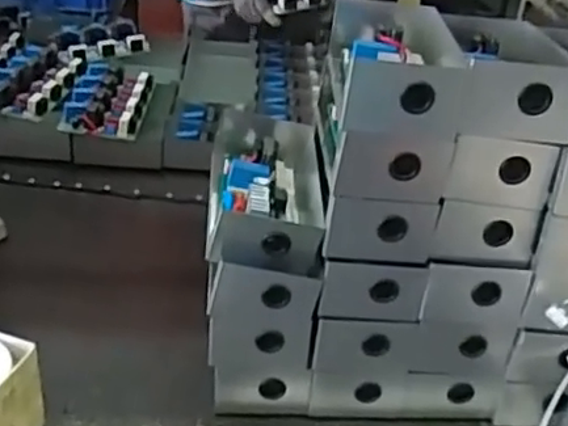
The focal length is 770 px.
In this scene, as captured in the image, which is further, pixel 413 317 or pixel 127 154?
pixel 127 154

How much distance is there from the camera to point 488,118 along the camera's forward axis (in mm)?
696

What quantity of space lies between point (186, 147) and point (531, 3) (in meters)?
1.782

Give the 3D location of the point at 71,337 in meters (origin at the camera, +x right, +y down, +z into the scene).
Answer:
(-0.257, 0.150, 0.923)

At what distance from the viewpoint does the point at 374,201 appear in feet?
2.405

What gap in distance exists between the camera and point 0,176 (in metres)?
1.254

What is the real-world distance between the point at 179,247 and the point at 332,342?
419 millimetres

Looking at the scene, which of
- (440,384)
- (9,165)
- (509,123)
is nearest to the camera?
(509,123)

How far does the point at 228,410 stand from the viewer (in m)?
0.847

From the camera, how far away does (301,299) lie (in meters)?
0.781

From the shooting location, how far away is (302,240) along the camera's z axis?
77.8 centimetres

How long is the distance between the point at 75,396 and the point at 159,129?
0.593 metres

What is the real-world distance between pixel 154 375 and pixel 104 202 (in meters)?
0.429

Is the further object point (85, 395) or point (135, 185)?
point (135, 185)

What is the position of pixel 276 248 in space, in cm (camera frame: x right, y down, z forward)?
(-0.8, 3.5, 76.1)

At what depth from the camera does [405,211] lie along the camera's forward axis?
2.441 feet

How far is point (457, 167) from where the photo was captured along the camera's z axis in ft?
2.369

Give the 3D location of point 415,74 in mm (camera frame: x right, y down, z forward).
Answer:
(114, -121, 666)

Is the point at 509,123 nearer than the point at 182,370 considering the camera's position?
Yes

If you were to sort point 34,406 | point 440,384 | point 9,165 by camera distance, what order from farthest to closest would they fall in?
point 9,165, point 440,384, point 34,406

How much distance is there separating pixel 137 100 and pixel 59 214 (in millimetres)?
275

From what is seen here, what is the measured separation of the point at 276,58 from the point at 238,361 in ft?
3.396

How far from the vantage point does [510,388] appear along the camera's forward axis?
0.911 meters
